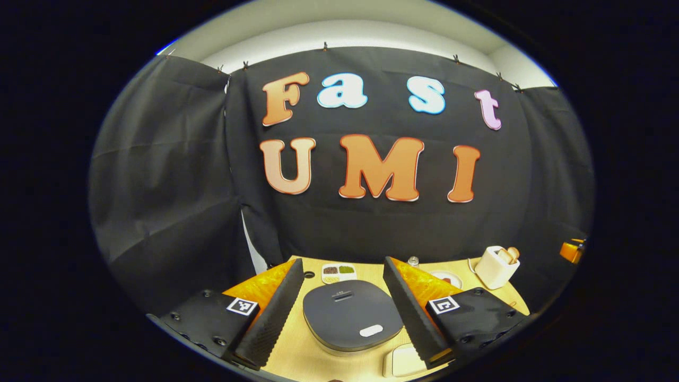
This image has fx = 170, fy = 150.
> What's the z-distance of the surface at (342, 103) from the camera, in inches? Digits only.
26.3
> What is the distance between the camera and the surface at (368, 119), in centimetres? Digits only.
66.3
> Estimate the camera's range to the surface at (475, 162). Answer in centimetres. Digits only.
60.1
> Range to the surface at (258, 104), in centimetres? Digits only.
74.3
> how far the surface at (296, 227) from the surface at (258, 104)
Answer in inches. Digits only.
32.4
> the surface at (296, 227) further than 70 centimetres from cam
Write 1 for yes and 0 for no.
1
